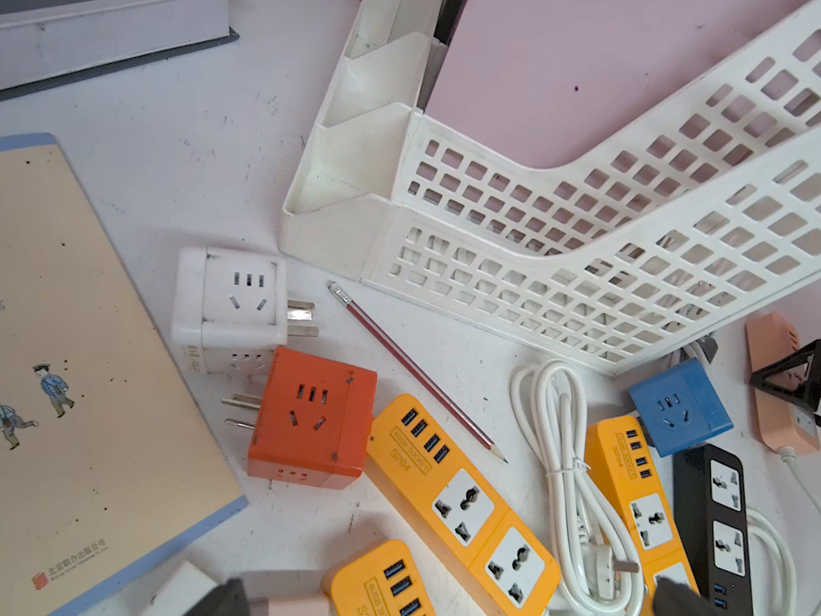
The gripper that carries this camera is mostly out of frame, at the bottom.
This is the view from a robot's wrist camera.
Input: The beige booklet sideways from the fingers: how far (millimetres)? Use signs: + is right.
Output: -217
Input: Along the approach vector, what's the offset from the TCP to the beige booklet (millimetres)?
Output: 116
